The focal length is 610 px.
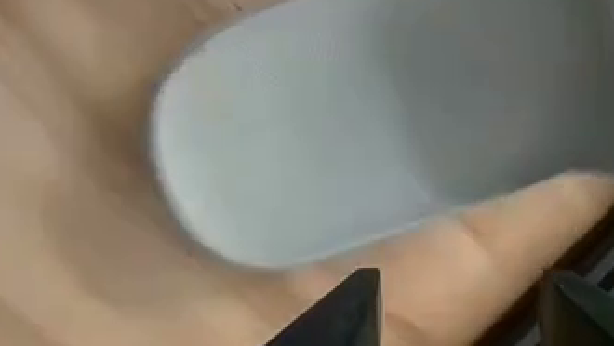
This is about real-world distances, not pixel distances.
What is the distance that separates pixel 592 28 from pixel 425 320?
121mm

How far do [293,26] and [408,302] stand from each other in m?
0.108

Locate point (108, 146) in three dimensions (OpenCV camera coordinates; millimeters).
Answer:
(-62, -9, 208)

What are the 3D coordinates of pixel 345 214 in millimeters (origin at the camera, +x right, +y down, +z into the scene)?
(13, 14, 199)

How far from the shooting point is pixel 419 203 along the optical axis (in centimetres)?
19.8

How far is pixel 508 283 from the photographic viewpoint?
22.5cm

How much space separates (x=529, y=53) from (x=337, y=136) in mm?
69

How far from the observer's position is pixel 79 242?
21.3 centimetres

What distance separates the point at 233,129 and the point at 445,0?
7.9cm

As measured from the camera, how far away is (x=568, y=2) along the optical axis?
17.7 centimetres

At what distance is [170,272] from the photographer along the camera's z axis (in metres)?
0.216

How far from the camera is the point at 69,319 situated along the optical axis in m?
0.216

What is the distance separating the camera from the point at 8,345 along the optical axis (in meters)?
0.217

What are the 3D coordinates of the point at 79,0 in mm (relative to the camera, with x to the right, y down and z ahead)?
(-68, -53, 200)

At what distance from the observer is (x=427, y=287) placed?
22.4cm

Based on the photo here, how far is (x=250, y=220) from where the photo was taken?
0.672ft

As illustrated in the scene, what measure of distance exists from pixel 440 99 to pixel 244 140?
2.53 inches

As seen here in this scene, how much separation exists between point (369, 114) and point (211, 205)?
0.196ft
